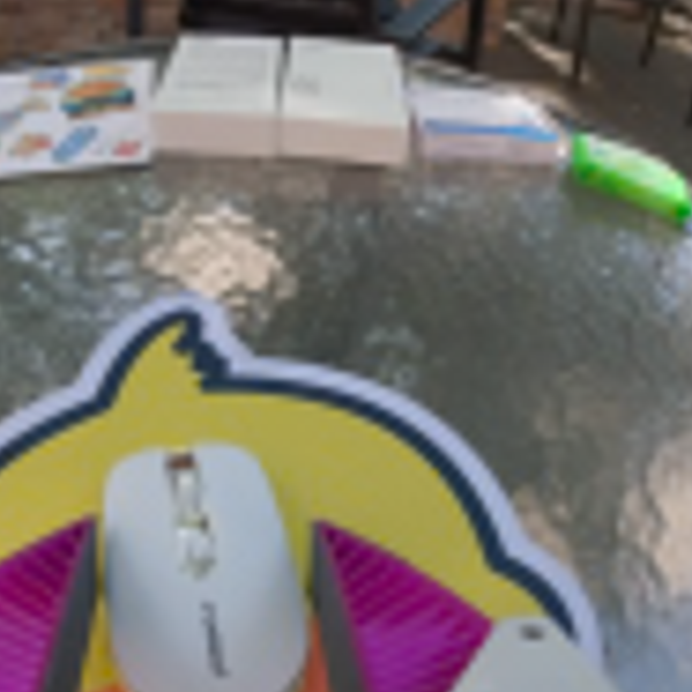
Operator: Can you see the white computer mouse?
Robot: yes
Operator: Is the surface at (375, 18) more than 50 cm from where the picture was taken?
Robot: yes
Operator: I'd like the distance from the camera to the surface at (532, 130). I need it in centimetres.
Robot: 40.6 cm
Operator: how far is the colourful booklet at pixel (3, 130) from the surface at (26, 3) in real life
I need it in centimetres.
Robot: 195.4 cm
